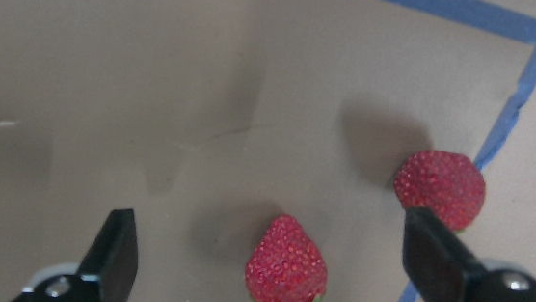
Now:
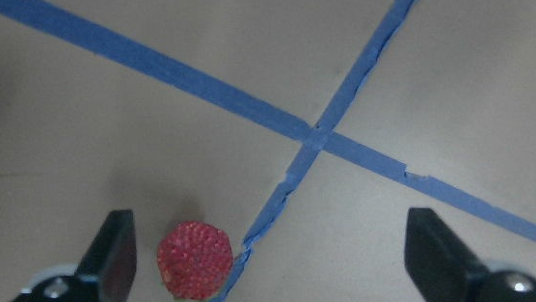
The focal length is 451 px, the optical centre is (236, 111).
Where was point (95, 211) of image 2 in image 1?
[327, 155]
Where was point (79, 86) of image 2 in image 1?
[306, 22]
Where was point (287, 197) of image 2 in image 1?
[519, 110]
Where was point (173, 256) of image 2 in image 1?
[432, 185]
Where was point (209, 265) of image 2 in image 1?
[468, 190]
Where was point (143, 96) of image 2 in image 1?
[369, 22]
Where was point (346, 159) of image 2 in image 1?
out of view
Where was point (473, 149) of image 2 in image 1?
out of view
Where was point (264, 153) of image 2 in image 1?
[494, 65]
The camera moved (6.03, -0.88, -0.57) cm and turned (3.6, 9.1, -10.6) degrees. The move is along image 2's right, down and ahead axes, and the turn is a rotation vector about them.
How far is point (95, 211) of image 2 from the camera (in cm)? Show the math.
In image 1: (327, 155)
Lens distortion: small
With the camera's turn undone = (327, 155) rotated by (-3.6, -9.1, 10.6) degrees = (243, 192)
Shift in x = 243 - 95 = 148 px
Pixels from centre = 243 - 236 = 7 px
Depth = (focal length * move right - pixels from centre * move ahead) / shift = (451 * 6.03 - 7 * (-0.57)) / 148 = (2719.53 - (-3.99)) / 148 = 2723.52 / 148 = 18.4 cm
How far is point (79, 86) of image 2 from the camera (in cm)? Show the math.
In image 1: (306, 22)
Lens distortion: small
With the camera's turn undone = (306, 22) rotated by (-3.6, -9.1, 10.6) degrees = (246, 60)
Shift in x = 246 - 79 = 167 px
Pixels from centre = 246 - 236 = 10 px
Depth = (focal length * move right - pixels from centre * move ahead) / shift = (451 * 6.03 - 10 * (-0.57)) / 167 = (2719.53 - (-5.7)) / 167 = 2725.23 / 167 = 16.3 cm
